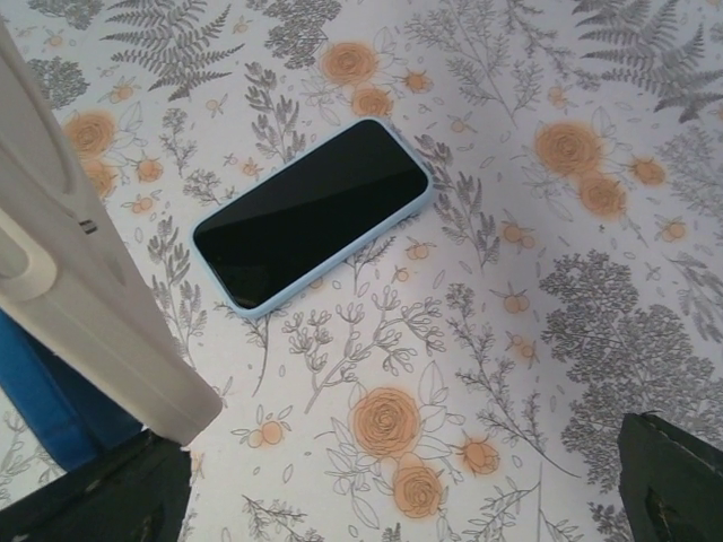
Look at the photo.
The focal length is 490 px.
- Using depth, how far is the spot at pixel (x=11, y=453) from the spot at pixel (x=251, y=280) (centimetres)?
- Approximately 16.6 cm
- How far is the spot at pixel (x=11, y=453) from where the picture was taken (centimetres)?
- Approximately 29.0 cm
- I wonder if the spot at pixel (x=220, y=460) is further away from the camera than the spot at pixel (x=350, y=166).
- Nope
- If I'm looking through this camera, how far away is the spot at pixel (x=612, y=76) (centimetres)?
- Approximately 34.4 cm
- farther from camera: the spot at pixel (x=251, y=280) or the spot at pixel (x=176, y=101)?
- The spot at pixel (x=176, y=101)
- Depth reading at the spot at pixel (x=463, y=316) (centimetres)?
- Approximately 29.4 cm
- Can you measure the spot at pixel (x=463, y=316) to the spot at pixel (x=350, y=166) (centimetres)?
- Approximately 12.2 cm
